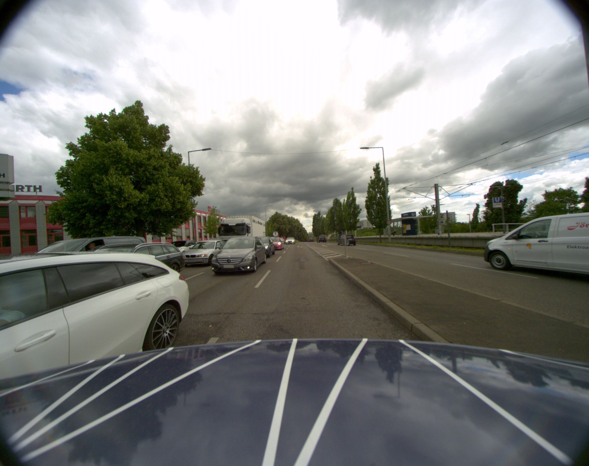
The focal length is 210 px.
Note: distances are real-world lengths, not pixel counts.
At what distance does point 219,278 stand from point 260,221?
16168 millimetres

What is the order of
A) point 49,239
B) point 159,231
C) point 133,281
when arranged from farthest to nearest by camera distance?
point 49,239 → point 159,231 → point 133,281

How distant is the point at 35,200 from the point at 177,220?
22659 mm

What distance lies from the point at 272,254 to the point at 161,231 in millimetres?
9438

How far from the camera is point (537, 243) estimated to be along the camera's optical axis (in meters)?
6.29

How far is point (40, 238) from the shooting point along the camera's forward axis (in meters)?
25.0

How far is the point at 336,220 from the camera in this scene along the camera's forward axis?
46.9 metres

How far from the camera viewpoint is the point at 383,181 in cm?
2690

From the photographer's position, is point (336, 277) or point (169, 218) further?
point (169, 218)

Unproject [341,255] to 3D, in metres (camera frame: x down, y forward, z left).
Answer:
(1.49, 15.29, -3.40)

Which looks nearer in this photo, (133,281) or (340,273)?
(133,281)

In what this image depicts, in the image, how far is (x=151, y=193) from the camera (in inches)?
551

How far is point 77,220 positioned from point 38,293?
16179mm

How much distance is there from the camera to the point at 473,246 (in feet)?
63.2

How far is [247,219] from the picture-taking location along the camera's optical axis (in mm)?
20161

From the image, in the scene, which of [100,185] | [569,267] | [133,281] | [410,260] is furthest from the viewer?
[100,185]

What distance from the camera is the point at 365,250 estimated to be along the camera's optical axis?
18.6m

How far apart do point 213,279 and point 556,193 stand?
85401 millimetres

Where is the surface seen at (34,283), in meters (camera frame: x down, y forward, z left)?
(0.40, 1.70, 2.15)

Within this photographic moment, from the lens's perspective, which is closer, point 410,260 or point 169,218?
point 410,260

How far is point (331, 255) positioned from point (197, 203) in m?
14.2

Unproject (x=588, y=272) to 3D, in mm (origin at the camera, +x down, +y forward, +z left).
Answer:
(911, 5120, -7250)

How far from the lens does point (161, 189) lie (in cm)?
1432
